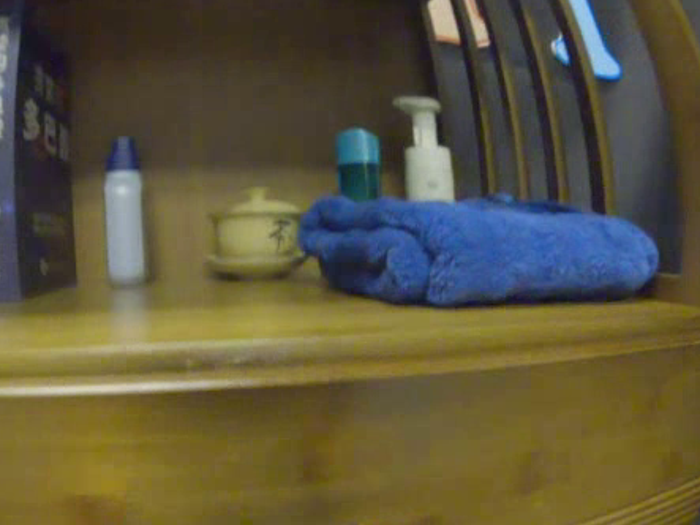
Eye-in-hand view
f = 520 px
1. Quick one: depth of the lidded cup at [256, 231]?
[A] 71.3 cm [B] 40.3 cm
[B] 40.3 cm
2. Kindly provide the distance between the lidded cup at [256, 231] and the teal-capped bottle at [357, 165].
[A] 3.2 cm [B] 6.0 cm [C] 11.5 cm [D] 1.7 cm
[C] 11.5 cm
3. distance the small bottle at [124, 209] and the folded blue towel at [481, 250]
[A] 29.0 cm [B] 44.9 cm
[A] 29.0 cm
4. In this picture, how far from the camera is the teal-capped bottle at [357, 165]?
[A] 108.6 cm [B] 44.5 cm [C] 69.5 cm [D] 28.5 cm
[B] 44.5 cm
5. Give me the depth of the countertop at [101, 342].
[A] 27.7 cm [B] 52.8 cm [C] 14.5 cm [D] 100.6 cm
[C] 14.5 cm
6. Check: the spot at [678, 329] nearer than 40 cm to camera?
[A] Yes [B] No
[A] Yes
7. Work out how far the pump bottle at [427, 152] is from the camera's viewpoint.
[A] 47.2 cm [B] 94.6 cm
[A] 47.2 cm
